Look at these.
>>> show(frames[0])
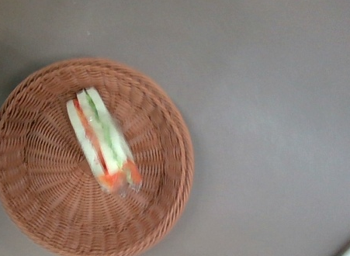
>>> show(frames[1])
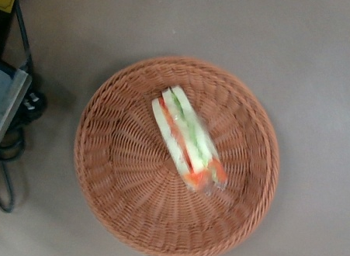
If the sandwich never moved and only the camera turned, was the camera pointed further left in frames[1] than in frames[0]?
yes
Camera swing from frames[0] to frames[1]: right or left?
left
